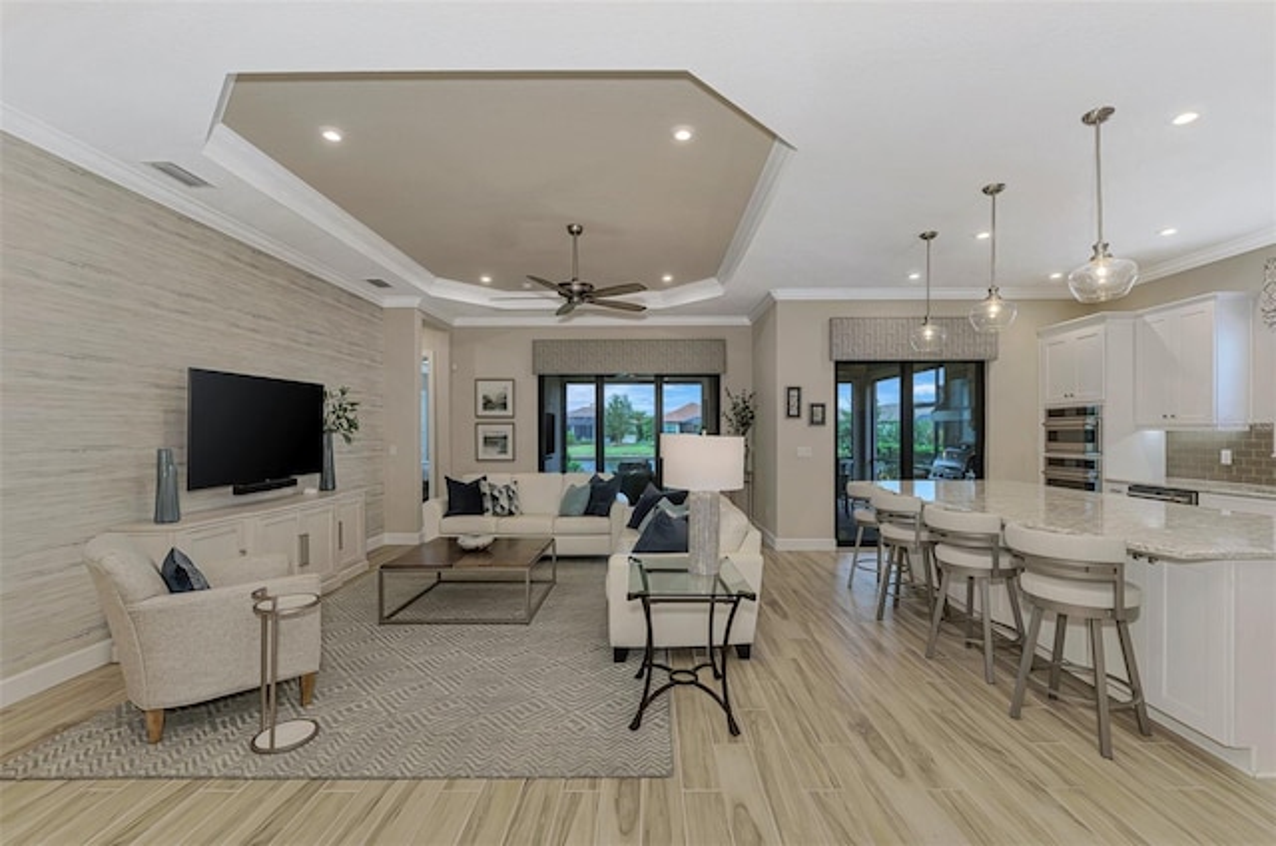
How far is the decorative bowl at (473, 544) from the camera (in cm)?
457.0
